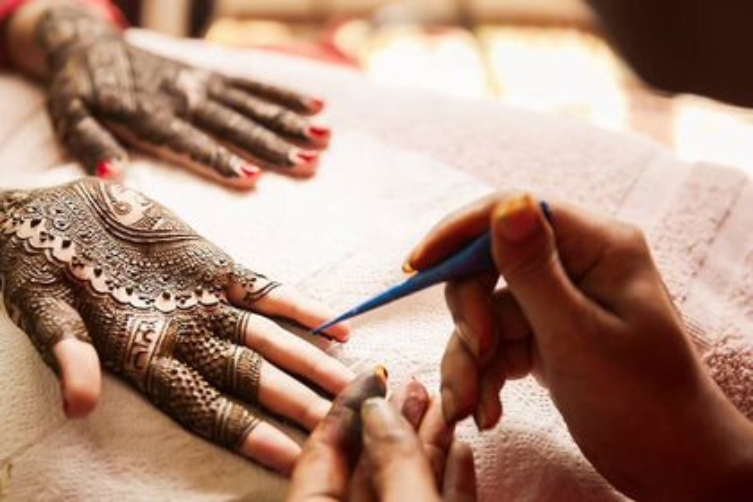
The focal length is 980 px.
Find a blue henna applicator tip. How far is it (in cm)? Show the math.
Position in the image: (432, 275)
Opposite edges: (312, 332), (549, 219)
Apparent size = √((549 − 312)² + (332 − 219)²) = 263 px
Real size ≈ 10.2 cm
Distance = focal length × real size ÷ apparent size = 980 × 10.2 ÷ 263 = 38.0 cm
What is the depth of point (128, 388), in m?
0.417
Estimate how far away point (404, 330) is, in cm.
45.0
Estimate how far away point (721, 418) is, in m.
0.378
